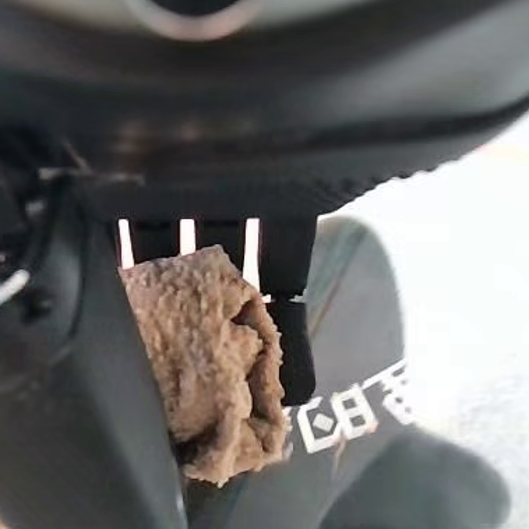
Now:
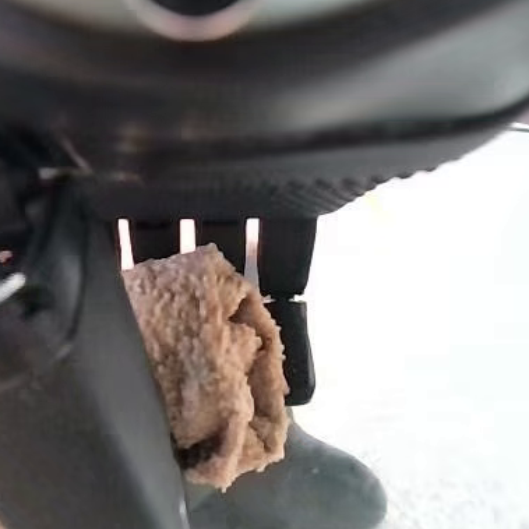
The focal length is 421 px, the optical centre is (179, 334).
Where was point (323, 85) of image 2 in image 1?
on the gripper
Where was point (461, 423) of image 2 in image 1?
out of view
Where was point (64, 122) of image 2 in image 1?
on the gripper
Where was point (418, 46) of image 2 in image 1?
on the gripper
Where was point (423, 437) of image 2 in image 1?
out of view
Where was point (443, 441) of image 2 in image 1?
out of view
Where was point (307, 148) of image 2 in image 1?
on the gripper
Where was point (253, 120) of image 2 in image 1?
on the gripper
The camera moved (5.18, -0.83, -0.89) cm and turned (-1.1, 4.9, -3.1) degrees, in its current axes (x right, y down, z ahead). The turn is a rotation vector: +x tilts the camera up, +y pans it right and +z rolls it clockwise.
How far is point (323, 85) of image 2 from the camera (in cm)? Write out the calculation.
Same point in image 1: it moves with the camera, so can't triangulate
Estimated depth ≈ 4.5 cm
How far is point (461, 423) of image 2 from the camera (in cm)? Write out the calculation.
Same point in image 1: out of view, so can't triangulate
Estimated depth ≈ 47.4 cm
